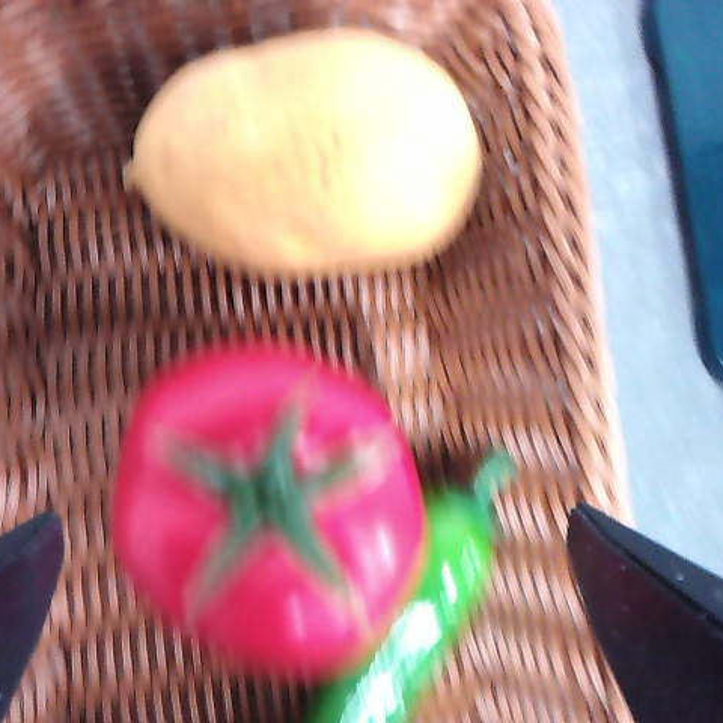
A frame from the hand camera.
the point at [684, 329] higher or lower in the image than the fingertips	higher
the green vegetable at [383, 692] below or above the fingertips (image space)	below
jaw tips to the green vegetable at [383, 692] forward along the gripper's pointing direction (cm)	4.7
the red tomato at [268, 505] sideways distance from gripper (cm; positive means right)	-1.2
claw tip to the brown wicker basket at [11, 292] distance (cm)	14.2
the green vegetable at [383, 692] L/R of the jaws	right
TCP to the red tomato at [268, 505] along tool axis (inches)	1.2
